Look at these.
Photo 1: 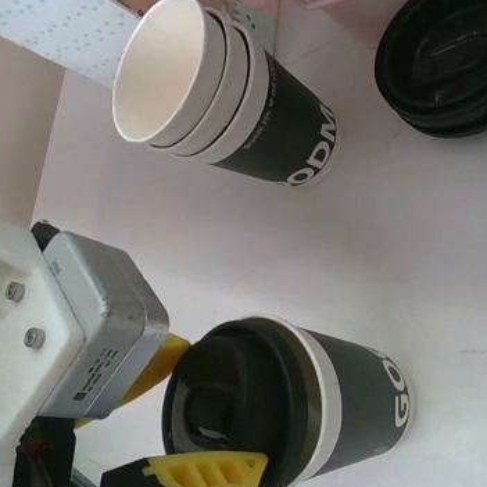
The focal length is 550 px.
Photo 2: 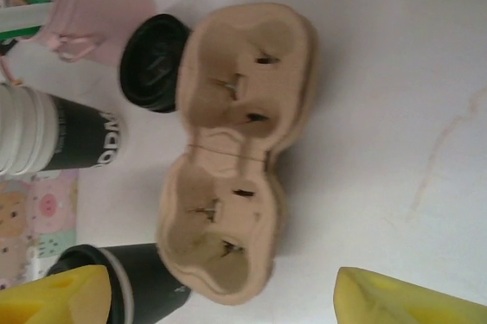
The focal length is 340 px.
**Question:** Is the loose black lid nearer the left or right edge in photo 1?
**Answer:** Right

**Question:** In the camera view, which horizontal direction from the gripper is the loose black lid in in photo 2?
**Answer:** Left

